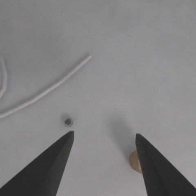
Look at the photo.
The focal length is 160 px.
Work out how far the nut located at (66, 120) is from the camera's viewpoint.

It's 24.6 centimeters away.

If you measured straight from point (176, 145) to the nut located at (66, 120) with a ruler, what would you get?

It comes to 17.4 centimeters.

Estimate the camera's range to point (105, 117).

Depth: 25.5 centimeters.

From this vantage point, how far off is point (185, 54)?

Somewhere near 29.6 centimeters.

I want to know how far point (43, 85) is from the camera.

26.5 centimeters.

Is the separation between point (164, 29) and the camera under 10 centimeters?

no

